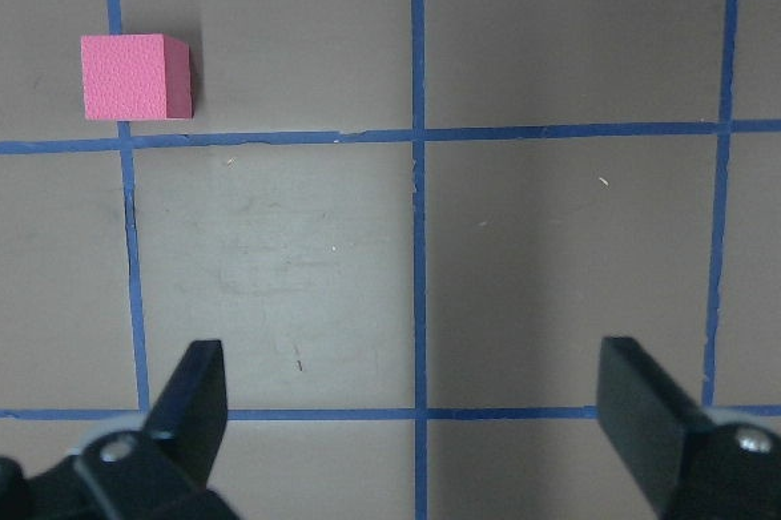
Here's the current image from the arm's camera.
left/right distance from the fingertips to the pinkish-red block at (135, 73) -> Left by 18.3 centimeters.
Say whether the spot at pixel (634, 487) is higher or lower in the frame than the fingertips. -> Lower.
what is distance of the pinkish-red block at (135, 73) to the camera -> ~44.2 centimeters.
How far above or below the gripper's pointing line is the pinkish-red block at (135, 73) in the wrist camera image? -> Up by 6.7 centimeters.
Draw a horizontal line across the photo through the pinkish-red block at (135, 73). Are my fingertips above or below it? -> Below.
